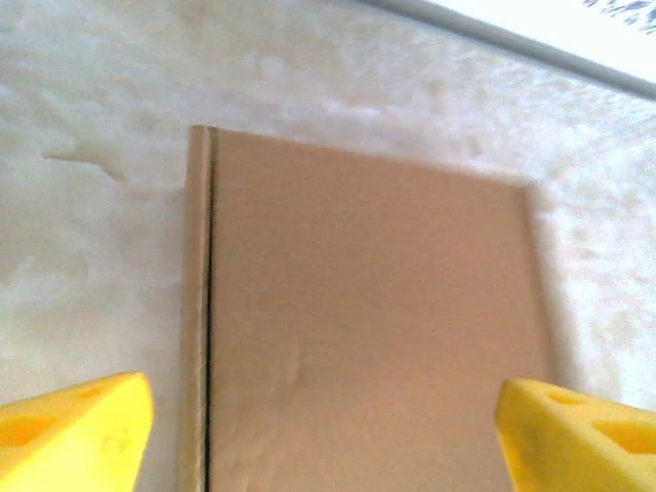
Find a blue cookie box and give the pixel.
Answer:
I can't find the blue cookie box in this picture.
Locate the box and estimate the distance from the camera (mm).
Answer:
<369, 328>, 140 mm
